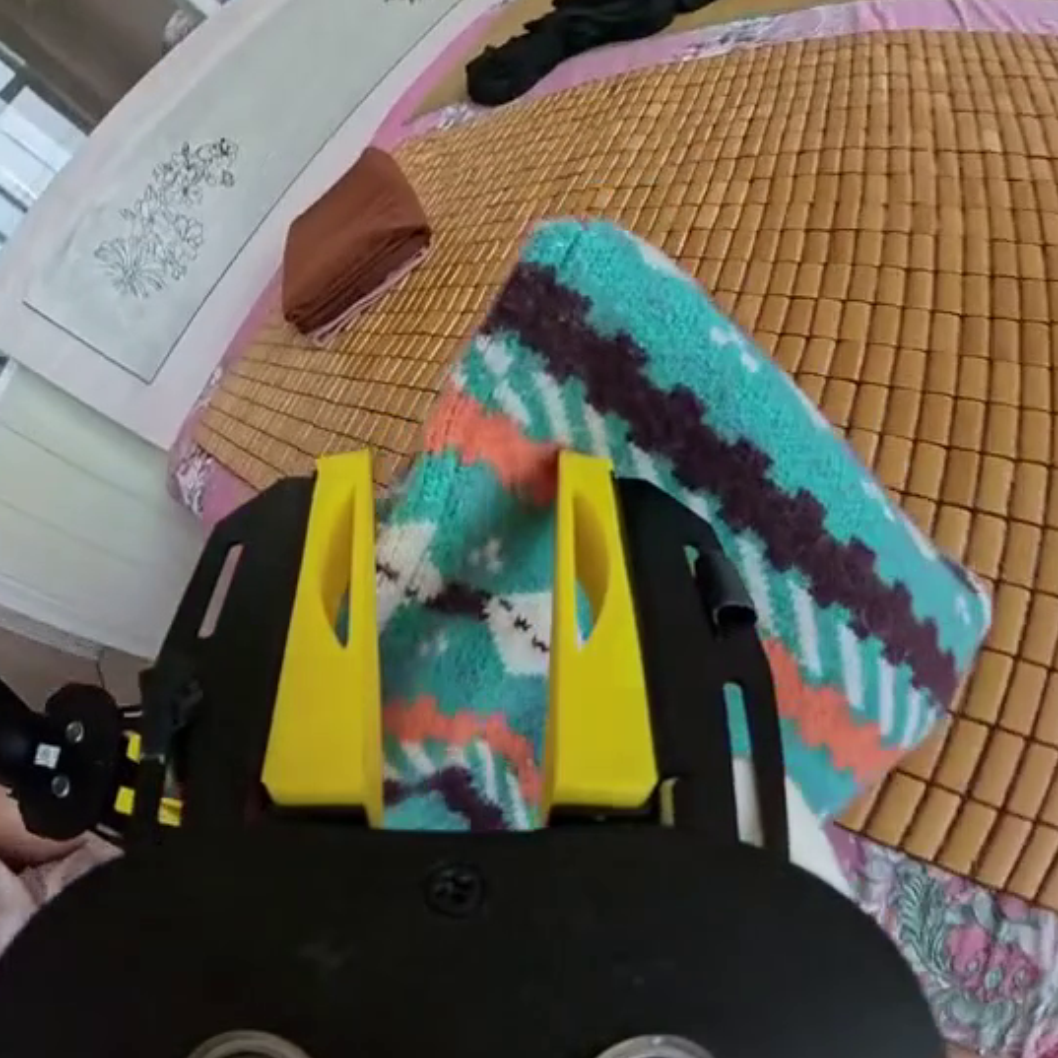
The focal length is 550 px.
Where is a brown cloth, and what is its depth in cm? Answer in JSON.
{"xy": [373, 221], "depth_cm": 75.0}
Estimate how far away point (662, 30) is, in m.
0.75
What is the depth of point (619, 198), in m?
0.59
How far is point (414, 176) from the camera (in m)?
1.00
